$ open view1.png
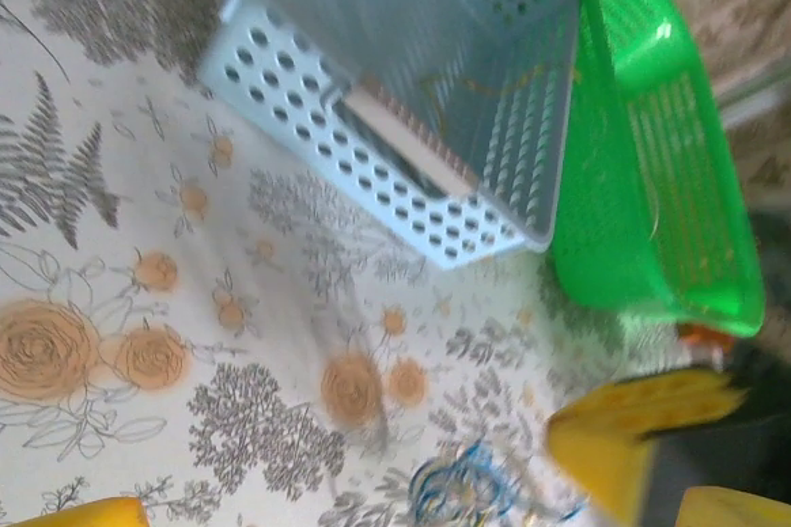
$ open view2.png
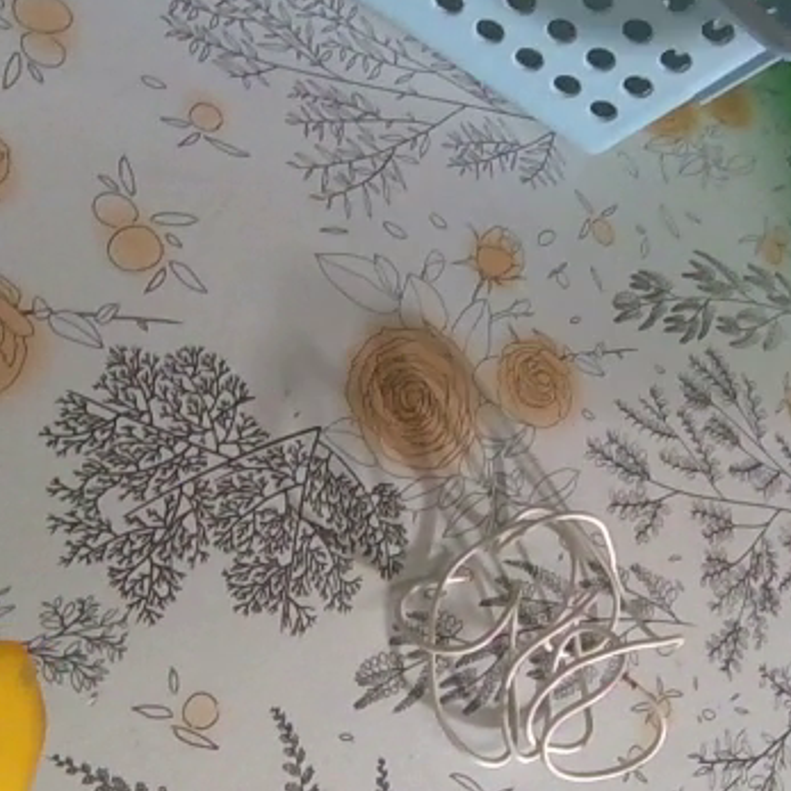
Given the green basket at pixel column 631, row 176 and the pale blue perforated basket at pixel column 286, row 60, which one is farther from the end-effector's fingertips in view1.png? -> The green basket.
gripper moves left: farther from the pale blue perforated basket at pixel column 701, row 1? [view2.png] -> Yes.
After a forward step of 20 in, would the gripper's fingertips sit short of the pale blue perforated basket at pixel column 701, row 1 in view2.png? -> No.
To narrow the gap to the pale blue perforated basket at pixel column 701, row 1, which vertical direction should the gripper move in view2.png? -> Up.
